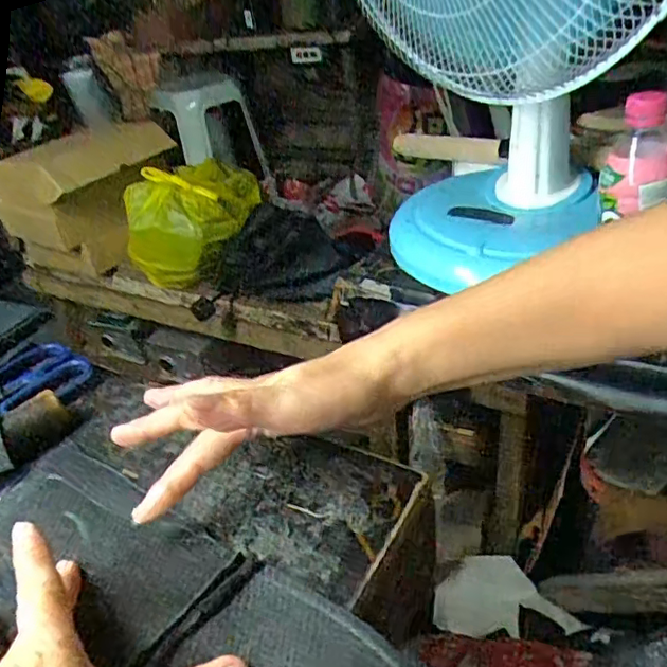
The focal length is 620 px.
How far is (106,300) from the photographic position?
1.358 m

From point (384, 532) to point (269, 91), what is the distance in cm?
252.3

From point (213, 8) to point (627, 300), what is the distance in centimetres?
240.6

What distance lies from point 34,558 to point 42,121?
2561mm

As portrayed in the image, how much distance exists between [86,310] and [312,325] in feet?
2.204

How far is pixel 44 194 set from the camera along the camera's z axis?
114.8cm

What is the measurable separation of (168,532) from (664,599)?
73.3 centimetres

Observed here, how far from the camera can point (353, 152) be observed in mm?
2497

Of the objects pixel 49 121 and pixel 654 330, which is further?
pixel 49 121

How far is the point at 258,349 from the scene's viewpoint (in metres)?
1.144

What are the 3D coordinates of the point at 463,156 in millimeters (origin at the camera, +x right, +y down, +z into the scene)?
(191, -262, 916)

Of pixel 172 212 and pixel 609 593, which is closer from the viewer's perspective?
pixel 609 593

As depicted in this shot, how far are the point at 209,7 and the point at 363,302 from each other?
206.3 centimetres

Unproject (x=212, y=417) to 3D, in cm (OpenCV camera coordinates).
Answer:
(-5.7, 3.9, 29.0)

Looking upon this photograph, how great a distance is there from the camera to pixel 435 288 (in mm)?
670

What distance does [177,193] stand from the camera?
3.572ft

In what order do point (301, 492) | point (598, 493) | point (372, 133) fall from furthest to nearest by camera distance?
point (372, 133) → point (598, 493) → point (301, 492)

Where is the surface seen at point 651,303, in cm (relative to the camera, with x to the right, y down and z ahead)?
(16.0, -1.5, 31.2)

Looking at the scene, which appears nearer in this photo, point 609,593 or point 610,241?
point 610,241

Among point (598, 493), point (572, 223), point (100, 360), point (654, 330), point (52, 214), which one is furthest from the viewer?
point (100, 360)

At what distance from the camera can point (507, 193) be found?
0.811 m

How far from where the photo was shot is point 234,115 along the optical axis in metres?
2.364

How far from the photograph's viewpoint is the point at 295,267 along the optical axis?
1.028m
